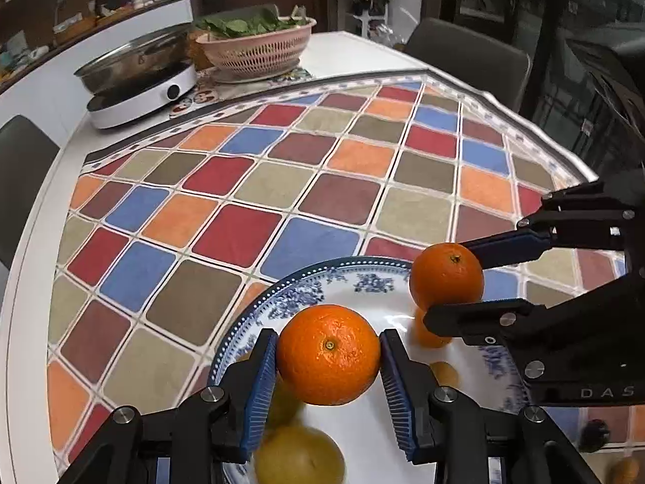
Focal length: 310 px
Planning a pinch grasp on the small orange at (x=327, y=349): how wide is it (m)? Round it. 0.04 metres
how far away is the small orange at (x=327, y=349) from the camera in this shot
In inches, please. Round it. 4 inches
